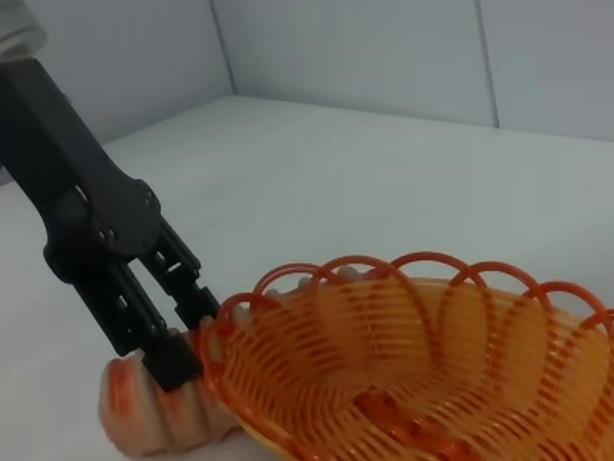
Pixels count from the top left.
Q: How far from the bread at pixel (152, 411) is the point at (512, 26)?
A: 397 millimeters
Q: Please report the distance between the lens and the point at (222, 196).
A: 719 millimeters
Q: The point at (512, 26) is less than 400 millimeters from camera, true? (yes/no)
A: no
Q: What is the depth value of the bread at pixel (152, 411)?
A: 388 millimeters
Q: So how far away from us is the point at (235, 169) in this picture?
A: 778 millimeters
